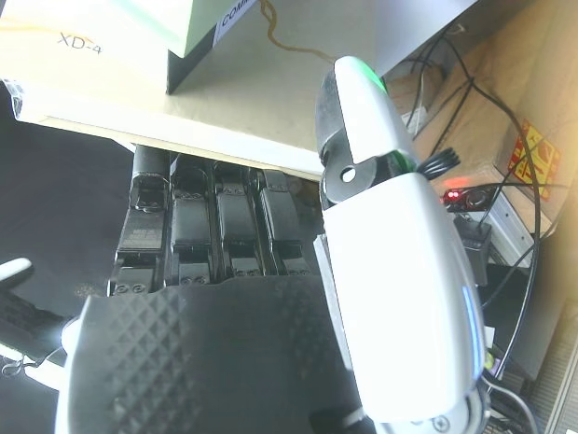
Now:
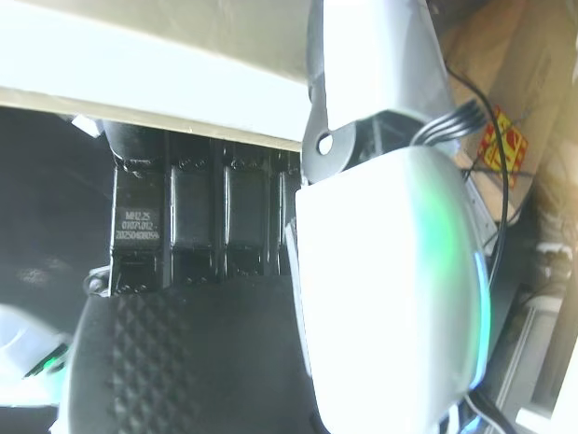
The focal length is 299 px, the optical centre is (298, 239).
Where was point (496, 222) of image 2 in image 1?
[532, 234]
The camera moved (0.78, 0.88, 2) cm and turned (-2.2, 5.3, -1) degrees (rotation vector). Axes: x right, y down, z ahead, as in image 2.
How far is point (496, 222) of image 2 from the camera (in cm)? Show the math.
Same point in image 1: (532, 234)
Lens distortion: too large to triangulate
Estimated depth ≈ 43.3 cm
